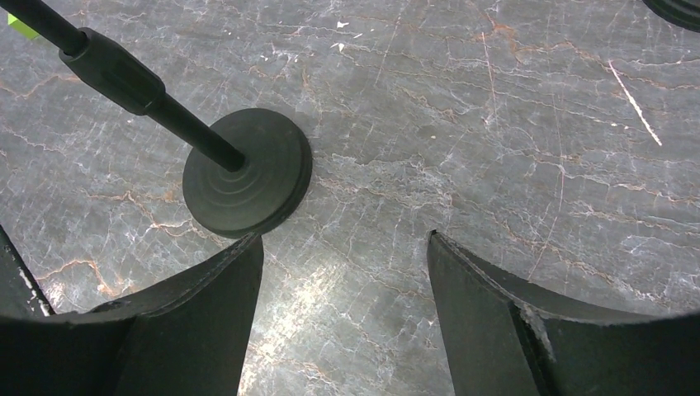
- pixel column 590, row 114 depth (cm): 24
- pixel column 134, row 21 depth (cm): 40
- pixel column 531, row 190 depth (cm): 23
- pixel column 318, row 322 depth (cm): 24
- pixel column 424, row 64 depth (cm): 28
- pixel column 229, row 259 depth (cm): 11
